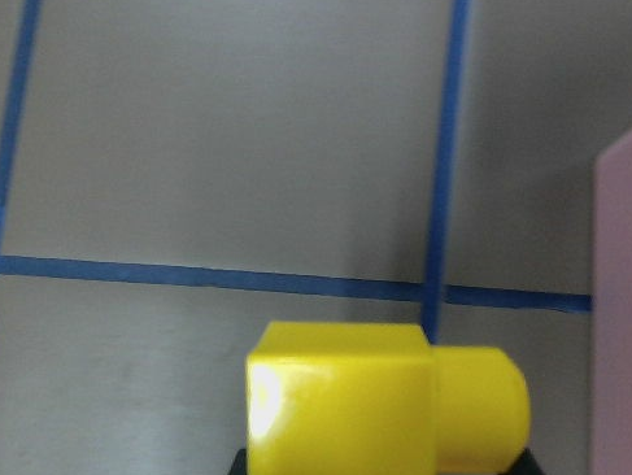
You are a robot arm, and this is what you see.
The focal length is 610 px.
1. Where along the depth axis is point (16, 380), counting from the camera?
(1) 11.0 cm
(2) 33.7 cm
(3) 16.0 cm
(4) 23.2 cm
2
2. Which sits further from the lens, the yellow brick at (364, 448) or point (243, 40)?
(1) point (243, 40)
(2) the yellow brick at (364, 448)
1
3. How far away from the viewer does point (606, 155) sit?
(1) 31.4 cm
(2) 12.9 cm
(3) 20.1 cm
1
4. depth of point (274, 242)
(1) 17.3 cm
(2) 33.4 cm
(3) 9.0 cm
2
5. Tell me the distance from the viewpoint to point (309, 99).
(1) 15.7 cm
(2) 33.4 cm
2
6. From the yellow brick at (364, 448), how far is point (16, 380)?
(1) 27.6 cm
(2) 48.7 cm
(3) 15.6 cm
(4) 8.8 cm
1
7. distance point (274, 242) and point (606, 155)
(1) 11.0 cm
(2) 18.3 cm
2
